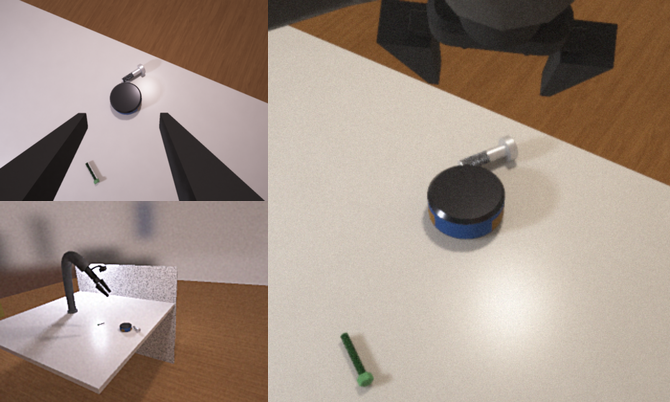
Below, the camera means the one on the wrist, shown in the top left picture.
Distance of the can seen at x=126, y=98 relative to the bolt seen at x=134, y=73?

Somewhere around 8.0 cm.

please estimate depth for the can seen at x=126, y=98

Looks like 38.9 cm.

Could you estimate how far the spot at pixel x=30, y=138 is from the camera?

I'd say 41.5 cm.

Tell me if the bolt seen at x=134, y=73 is beyond 20 cm from the camera. (yes/no)

Yes

What is the depth value of the spot at pixel x=187, y=107?

Its depth is about 40.8 cm.

distance the spot at pixel x=55, y=32 and the spot at pixel x=100, y=31

approx 87.5 cm

In this picture, how far from the camera is the spot at pixel x=55, y=32?

Its depth is about 49.4 cm.

The spot at pixel x=231, y=123 nearer to the lens than the spot at pixel x=100, y=31? (yes/no)

Yes

